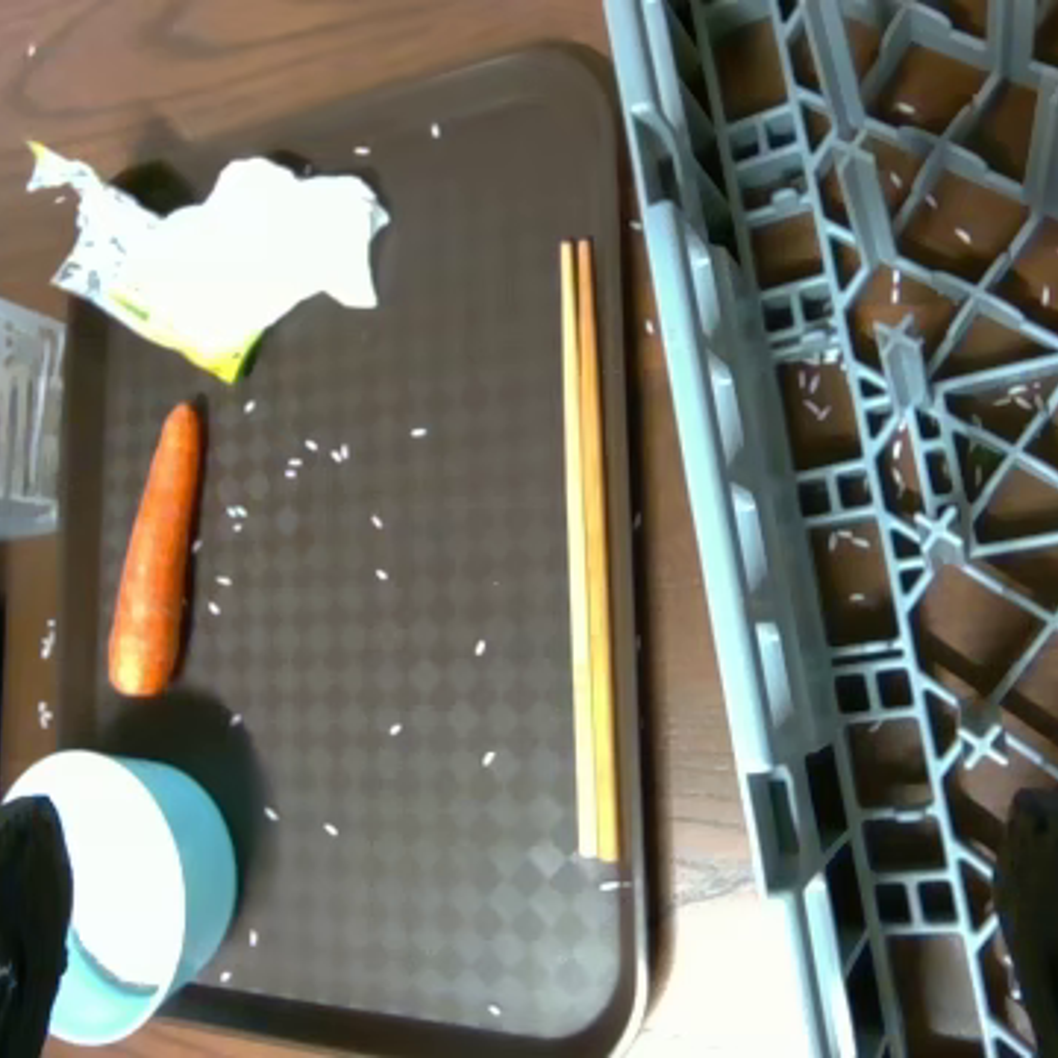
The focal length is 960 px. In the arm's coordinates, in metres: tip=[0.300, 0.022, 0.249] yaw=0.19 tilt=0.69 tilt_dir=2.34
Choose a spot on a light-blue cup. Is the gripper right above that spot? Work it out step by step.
Light-blue cup: at (142, 821)
Going straight down, the gripper lands at: (839, 722)
Gap right in the image: about -0.284 m
Gap up in the image: about -0.050 m
Image right, in the arm's axes = (cos(yaw), sin(yaw)) = (cos(0.19), sin(0.19)) = (0.982, 0.189)
Image up, in the arm's axes = (-sin(yaw), cos(yaw)) = (-0.189, 0.982)
Move = gap right * image right + gap up * image up = -0.284 * (0.982, 0.189) + (-0.050) * (-0.189, 0.982) = (-0.269, -0.103) m
Goal = tip + move = (0.300, 0.022) + (-0.269, -0.103) = (0.031, -0.081) m
Length of the move = sqrt((-0.269)^2 + (-0.103)^2) = 0.288 m
Lined up (within 0.02 m)? 0.288 >= 0.02, so no
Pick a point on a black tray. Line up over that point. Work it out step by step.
Black tray: at (448, 938)
Going straight down, the gripper lands at: (839, 722)
Gap right in the image: about -0.157 m
Gap up in the image: about -0.092 m
Image right, in the arm's axes = (cos(yaw), sin(yaw)) = (cos(0.19), sin(0.19)) = (0.982, 0.189)
Image up, in the arm's axes = (-sin(yaw), cos(yaw)) = (-0.189, 0.982)
Move = gap right * image right + gap up * image up = -0.157 * (0.982, 0.189) + (-0.092) * (-0.189, 0.982) = (-0.137, -0.120) m
Goal = tip + move = (0.300, 0.022) + (-0.137, -0.120) = (0.163, -0.098) m
Length of the move = sqrt((-0.137)^2 + (-0.120)^2) = 0.182 m
Already lined up (within 0.02 m)? 0.182 >= 0.02, so no
